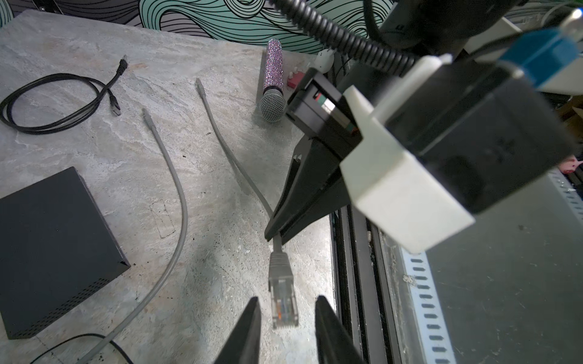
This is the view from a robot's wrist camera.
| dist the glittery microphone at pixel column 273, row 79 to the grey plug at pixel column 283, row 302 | 15.5 in |
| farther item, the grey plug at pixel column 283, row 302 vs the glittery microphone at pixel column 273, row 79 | the glittery microphone |
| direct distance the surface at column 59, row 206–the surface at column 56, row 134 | 6.2 in |
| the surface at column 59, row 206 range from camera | 10.0 in |
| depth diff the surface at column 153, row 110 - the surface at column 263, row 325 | 5.5 in |
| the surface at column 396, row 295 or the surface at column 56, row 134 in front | the surface at column 396, row 295 |
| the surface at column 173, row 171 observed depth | 12.6 in |
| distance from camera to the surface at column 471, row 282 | 11.6 in |
